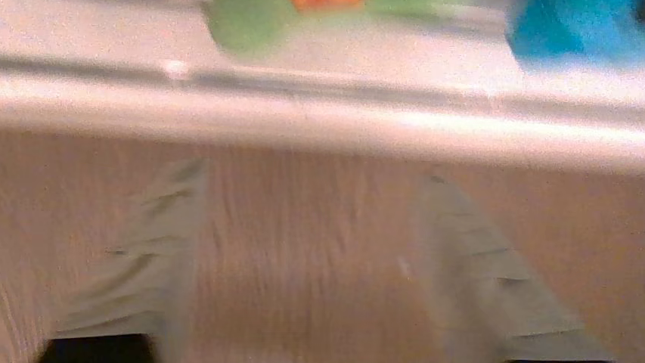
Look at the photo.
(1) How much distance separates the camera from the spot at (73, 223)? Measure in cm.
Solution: The spot at (73, 223) sits about 35 centimeters away.
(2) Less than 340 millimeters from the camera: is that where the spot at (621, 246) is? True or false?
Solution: False
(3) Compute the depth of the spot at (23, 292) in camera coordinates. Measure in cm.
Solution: 35 centimeters.
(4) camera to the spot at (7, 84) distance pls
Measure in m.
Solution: Estimated at 0.25 meters.
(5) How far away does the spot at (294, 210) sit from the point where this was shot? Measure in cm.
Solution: Its depth is about 38 centimeters.
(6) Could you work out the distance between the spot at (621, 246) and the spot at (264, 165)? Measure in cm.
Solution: They're about 33 centimeters apart.
